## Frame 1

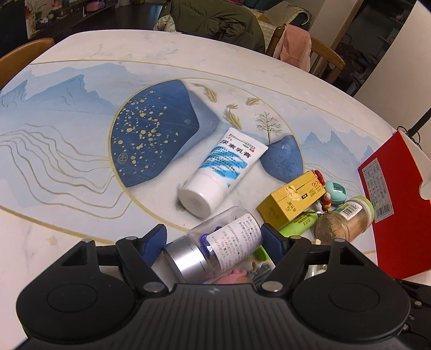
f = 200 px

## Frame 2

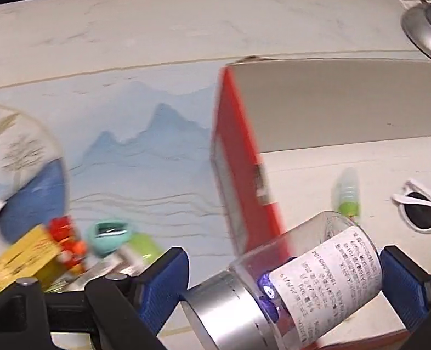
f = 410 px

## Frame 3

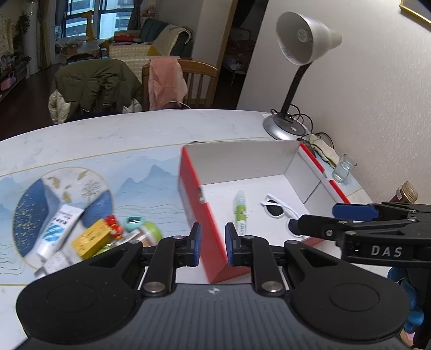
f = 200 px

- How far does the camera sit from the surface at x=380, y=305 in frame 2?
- About 301mm.
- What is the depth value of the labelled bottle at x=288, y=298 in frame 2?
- The labelled bottle at x=288, y=298 in frame 2 sits about 125mm away.
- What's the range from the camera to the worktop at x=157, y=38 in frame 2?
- Roughly 493mm from the viewpoint.
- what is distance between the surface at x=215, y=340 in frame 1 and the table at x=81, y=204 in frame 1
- Roughly 172mm.
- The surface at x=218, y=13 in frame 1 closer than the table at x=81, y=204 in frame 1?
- nope
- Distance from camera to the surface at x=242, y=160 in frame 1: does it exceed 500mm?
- nope
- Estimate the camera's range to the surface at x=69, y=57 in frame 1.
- Estimated at 272mm.
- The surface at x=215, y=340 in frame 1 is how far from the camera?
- It's about 39mm away.
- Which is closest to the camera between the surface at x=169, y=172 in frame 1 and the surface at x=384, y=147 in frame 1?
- The surface at x=169, y=172 in frame 1, I think.
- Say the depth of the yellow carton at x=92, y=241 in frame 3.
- Somewhere near 267mm.
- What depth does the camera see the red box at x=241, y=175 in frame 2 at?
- The red box at x=241, y=175 in frame 2 sits about 284mm away.
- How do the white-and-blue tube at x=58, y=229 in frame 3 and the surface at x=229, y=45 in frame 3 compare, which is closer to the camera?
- The closer one is the white-and-blue tube at x=58, y=229 in frame 3.
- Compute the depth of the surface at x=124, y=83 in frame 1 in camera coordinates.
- Roughly 258mm.
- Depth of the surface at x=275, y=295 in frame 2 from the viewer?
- About 125mm from the camera.
